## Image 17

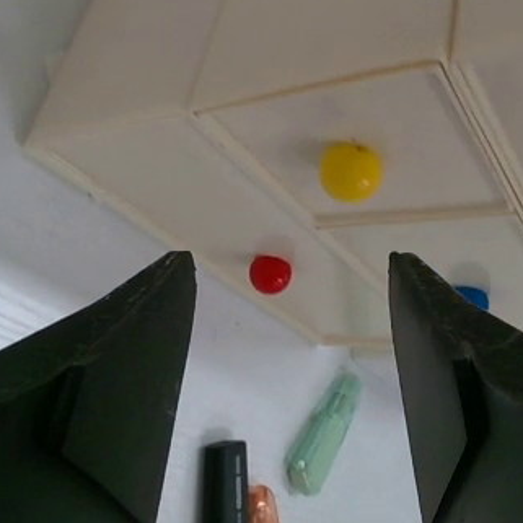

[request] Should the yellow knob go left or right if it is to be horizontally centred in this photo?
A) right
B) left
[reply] B
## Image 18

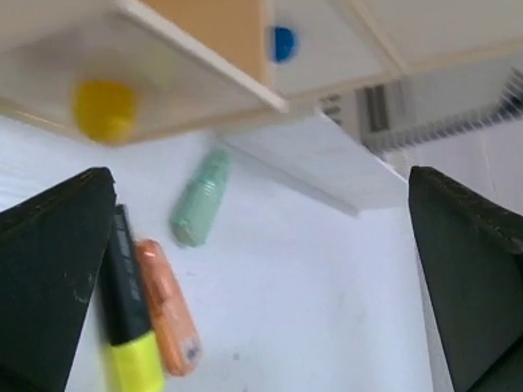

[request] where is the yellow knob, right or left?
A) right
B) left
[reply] B
